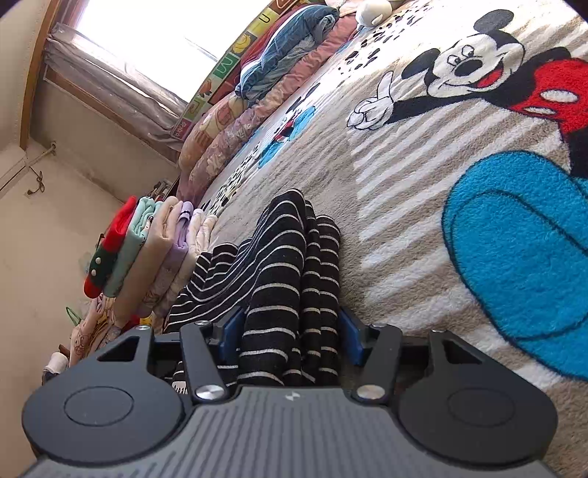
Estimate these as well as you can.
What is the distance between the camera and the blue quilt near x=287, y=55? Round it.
90 cm
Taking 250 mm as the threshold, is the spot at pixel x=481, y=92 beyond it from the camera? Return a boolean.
False
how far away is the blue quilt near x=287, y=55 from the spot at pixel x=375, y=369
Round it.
116 cm
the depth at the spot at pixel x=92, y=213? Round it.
189 cm
